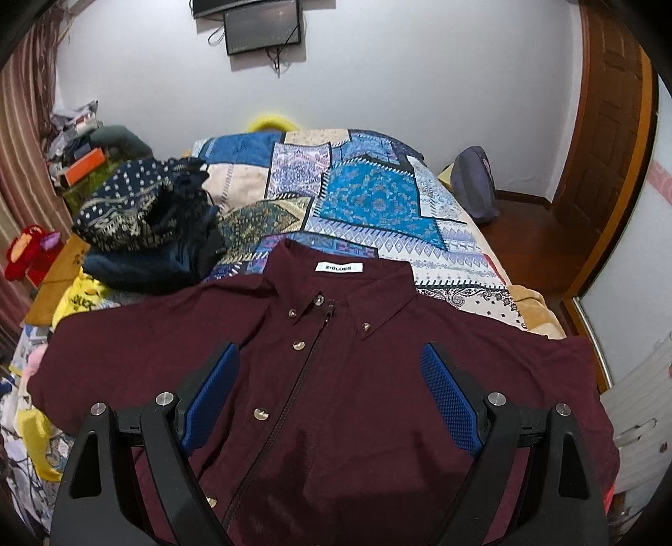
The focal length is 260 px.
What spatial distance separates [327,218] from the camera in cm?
44.6

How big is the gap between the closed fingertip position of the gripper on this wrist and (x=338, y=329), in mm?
163

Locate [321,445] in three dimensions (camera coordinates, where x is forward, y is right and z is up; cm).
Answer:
(17.7, -0.6, -13.4)

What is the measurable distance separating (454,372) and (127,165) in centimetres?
60.4

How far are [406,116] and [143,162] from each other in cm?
134.8

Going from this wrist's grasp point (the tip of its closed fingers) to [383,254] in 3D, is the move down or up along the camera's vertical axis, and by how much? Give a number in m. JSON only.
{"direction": "up", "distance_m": 0.075}

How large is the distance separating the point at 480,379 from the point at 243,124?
1.57m

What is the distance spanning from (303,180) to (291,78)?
0.94 meters

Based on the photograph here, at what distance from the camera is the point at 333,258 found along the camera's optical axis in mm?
372

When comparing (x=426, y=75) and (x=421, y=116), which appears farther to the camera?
(x=421, y=116)

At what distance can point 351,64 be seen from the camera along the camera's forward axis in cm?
101.8

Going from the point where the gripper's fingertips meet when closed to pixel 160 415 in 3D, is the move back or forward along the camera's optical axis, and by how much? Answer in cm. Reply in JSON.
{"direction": "back", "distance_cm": 6.9}

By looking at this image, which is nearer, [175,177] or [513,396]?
[513,396]

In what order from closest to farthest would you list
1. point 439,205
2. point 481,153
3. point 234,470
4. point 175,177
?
point 234,470
point 175,177
point 439,205
point 481,153

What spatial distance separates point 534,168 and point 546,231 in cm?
49.4

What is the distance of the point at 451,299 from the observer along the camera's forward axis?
349 millimetres

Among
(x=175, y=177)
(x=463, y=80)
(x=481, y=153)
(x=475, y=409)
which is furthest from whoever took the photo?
(x=481, y=153)

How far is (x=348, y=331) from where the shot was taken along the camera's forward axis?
288 mm

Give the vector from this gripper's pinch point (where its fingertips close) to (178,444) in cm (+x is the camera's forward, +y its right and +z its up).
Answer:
(-7.5, -4.4, -1.1)

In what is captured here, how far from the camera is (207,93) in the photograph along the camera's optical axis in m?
1.08

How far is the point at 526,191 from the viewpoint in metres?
1.49

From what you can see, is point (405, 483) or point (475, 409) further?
point (405, 483)

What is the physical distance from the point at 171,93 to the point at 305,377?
5.578 ft

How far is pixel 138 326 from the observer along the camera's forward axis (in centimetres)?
30.3

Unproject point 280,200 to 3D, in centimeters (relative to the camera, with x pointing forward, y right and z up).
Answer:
(49.8, -9.5, 15.4)

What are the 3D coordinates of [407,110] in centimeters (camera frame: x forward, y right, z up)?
(119.3, 44.6, 94.3)

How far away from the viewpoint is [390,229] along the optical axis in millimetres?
450
